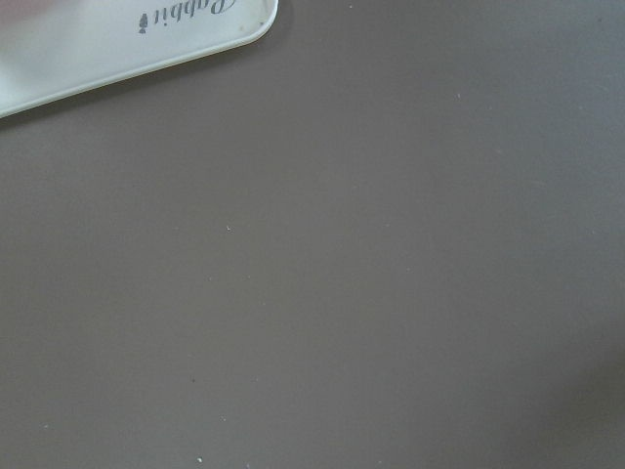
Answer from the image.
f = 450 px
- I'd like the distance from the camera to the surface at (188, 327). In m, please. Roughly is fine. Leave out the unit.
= 0.36
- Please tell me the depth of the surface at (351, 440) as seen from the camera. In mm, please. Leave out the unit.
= 346
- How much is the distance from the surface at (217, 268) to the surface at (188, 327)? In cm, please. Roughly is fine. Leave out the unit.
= 5
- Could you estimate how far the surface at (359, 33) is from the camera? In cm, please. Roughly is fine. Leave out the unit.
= 36
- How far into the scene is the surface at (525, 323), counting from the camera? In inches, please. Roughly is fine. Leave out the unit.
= 14
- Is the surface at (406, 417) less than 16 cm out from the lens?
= No.
